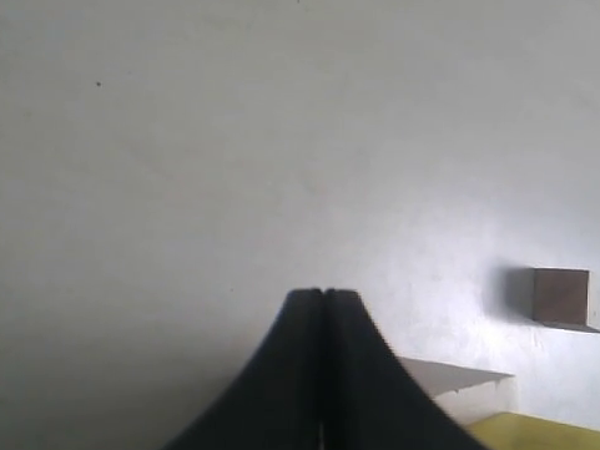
Q: Compute the depth of the point at (574, 423) in camera coordinates. Use centimeters. Just the number.
A: 49.6
Q: I need to know if the point at (303, 269) is closer than 66cm to the camera. Reply YES or NO.
A: YES
Q: Looking at this photo, is the point at (72, 20) farther from the camera than the point at (286, 104)? Reply YES or NO.
A: NO
Q: In three-dimensional space, how far apart are the point at (449, 444) and the point at (574, 423), in centimeters? Just the number.
A: 48.8
Q: Note to self: check how much farther the point at (548, 282) is from the camera than the point at (449, 444). Use centimeters. Just the number.
A: 38.2
Q: Checking: how far is the point at (33, 220) from my camera right now, in centimeters? Just the number.
A: 20.6
Q: Measure the point at (303, 269) to the point at (33, 220), straight line. Use centimeters. Just the number.
A: 12.6
